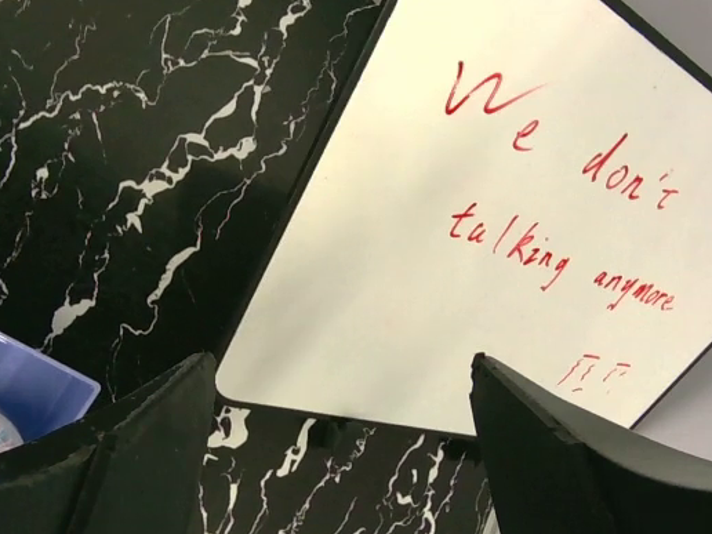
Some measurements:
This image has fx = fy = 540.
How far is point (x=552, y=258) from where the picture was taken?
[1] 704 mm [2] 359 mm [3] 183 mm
2

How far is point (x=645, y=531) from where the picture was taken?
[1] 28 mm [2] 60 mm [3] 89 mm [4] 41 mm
2

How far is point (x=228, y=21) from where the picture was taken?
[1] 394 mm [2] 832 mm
1

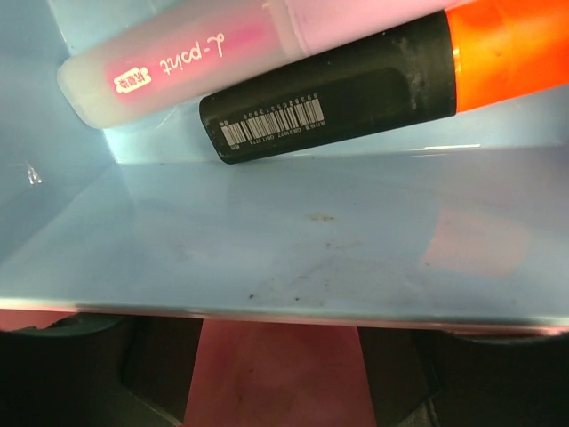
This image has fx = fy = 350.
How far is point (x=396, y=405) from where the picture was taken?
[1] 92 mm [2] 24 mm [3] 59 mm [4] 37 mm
1

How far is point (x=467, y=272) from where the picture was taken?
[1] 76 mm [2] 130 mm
1

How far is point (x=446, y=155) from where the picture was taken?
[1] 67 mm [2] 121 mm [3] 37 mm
2

